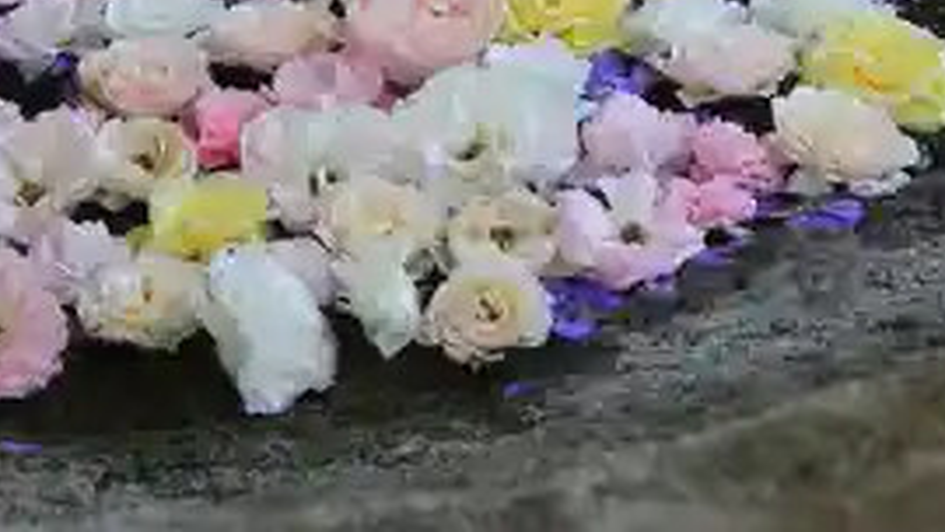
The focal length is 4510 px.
From the lens, the pink rose @ [421, 19] is about 6.0 feet away.
By my estimate, the yellow rose @ [887, 68] is 5.9 feet from the camera.
In camera coordinates, the point at [670, 285] has a depth of 5.6 feet.
The depth of the cream rose @ [145, 75] is 5.9 feet.
In this image, the depth of the floating flower arrangement @ [271, 75] is roughly 6.0 feet.
The camera is separated from the point at [617, 306] by 5.5 feet.
The distance between the lens and the point at [131, 278] is 5.5 feet.
By my estimate, the point at [509, 215] is 5.6 feet from the camera.
